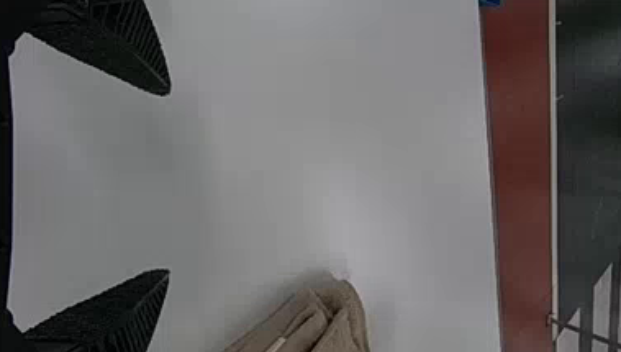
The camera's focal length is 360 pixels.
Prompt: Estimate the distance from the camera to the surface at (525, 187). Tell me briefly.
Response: Looks like 95.7 inches.

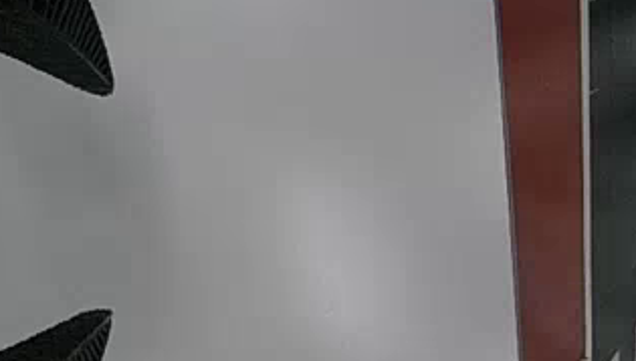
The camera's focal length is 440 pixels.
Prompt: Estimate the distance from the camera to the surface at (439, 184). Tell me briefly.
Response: Looks like 16.9 inches.

